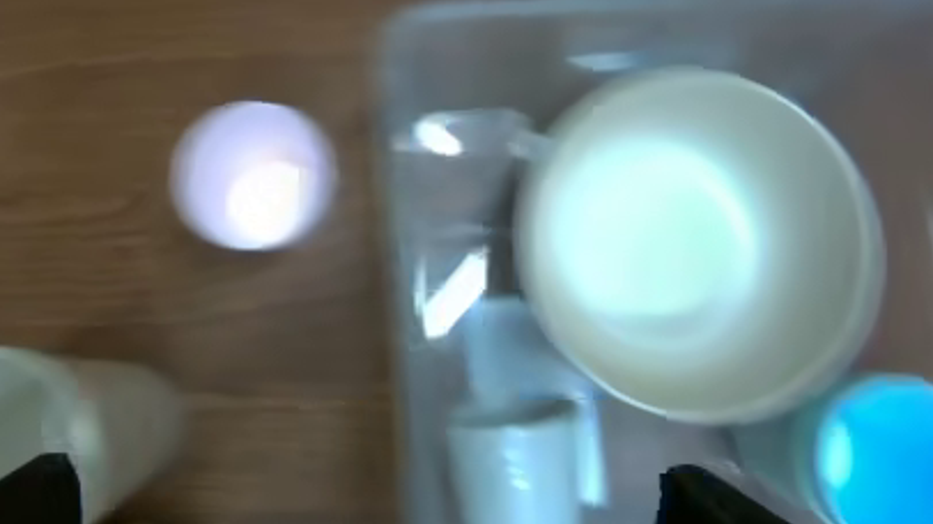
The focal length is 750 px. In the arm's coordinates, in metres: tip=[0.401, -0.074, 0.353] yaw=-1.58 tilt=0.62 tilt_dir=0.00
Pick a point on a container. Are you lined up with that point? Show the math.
Container: pixel (924, 8)
Spot straight below the gripper: (375, 381)
Gap right in the picture: about 0.249 m
Gap up in the picture: about 0.175 m
Picture right, in the arm's axes = (cos(yaw), sin(yaw)) = (cos(-1.58), sin(-1.58)) = (-0.009, -1.000)
Picture up, in the arm's axes = (-sin(yaw), cos(yaw)) = (1.000, -0.009)
Move = gap right * picture right + gap up * picture up = 0.249 * (-0.009, -1.000) + 0.175 * (1.000, -0.009) = (0.173, -0.251) m
New position = tip + move = (0.401, -0.074) + (0.173, -0.251) = (0.574, -0.325) m
Length of the move = sqrt(0.173^2 + (-0.251)^2) = 0.305 m
Lined up (within 0.02 m)? 0.305 >= 0.02, so no
